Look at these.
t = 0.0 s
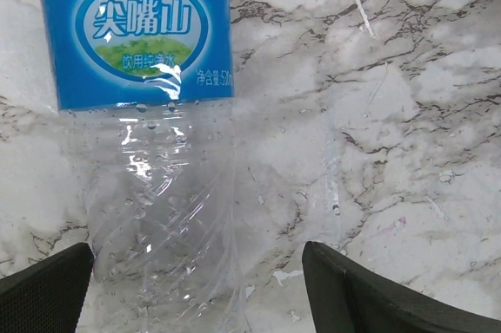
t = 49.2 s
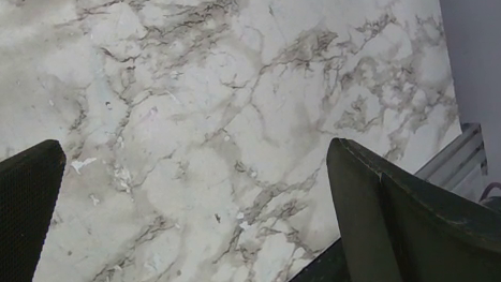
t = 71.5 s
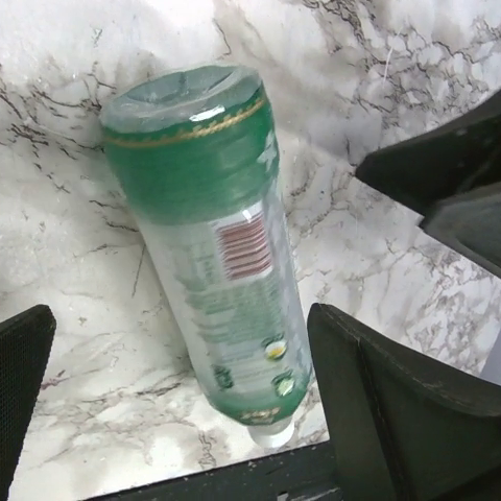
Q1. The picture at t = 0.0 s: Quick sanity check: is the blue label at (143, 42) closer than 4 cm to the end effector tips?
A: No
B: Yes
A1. A

